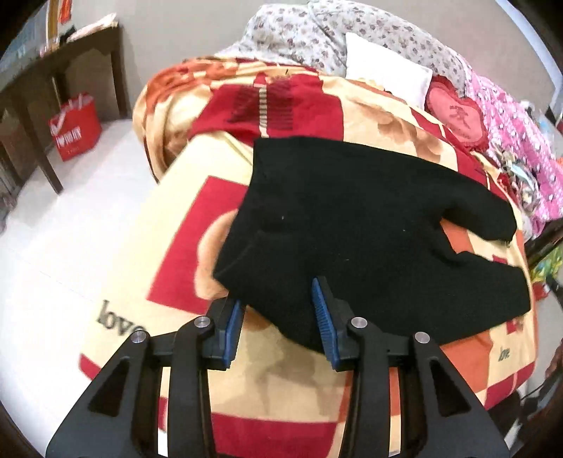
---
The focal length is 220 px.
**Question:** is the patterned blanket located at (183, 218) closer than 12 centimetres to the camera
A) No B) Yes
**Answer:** A

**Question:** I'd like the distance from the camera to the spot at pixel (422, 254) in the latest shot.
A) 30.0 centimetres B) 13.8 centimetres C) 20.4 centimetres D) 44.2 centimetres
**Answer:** C

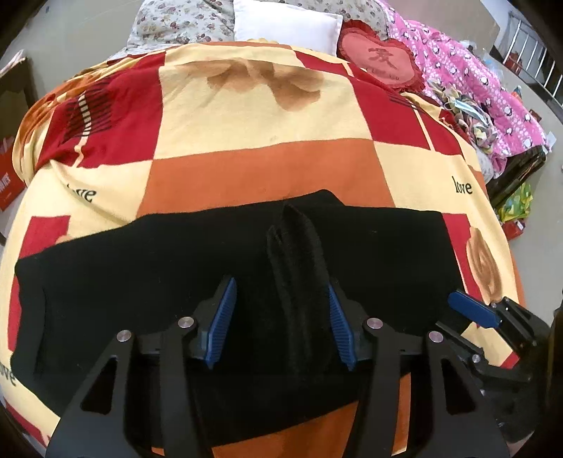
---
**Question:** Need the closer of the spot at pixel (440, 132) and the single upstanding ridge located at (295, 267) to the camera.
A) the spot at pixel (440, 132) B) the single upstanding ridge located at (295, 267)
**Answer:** B

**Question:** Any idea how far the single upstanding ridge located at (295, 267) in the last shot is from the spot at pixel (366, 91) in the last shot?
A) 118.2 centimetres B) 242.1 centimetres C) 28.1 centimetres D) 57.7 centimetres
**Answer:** C

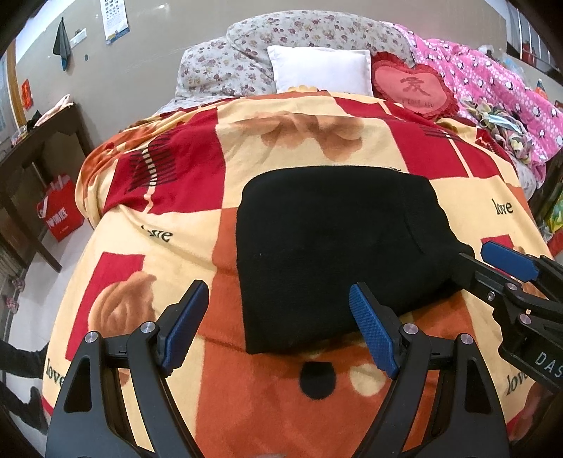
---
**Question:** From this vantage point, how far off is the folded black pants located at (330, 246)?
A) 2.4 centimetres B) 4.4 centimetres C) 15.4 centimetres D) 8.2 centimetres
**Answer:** C

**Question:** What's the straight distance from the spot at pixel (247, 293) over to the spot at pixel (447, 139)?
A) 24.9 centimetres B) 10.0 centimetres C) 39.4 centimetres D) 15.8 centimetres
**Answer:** C

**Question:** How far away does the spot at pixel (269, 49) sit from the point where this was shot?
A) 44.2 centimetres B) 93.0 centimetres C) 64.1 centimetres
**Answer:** C

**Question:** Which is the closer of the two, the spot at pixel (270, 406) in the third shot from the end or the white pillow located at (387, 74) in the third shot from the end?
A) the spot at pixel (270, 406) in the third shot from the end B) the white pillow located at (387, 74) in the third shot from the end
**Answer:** A

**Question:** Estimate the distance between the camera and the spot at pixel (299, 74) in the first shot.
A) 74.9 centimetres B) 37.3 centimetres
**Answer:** B

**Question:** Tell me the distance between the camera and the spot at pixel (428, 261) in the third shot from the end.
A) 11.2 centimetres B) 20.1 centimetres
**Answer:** B

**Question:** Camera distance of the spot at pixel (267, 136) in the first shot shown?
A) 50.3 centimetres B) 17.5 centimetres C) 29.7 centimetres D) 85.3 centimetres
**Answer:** C

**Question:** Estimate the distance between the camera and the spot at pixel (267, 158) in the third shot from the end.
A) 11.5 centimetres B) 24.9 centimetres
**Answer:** B

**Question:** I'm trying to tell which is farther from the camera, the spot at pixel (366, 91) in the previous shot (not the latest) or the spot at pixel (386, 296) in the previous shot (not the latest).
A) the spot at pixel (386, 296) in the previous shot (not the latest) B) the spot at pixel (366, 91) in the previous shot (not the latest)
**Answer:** B

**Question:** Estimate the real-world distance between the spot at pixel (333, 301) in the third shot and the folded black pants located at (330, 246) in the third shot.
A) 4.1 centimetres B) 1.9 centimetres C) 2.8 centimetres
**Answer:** A

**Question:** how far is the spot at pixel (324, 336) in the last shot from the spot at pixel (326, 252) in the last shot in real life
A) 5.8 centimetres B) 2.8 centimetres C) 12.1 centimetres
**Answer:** A

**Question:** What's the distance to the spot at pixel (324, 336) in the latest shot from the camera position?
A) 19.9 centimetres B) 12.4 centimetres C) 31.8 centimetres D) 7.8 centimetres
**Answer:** B

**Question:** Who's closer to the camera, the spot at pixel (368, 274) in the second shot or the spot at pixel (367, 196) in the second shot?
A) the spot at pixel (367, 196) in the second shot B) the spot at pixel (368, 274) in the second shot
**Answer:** B

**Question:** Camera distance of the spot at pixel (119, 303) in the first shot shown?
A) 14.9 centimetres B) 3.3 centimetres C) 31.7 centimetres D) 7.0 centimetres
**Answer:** A

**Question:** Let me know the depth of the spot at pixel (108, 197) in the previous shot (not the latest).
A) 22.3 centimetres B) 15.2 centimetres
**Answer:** B

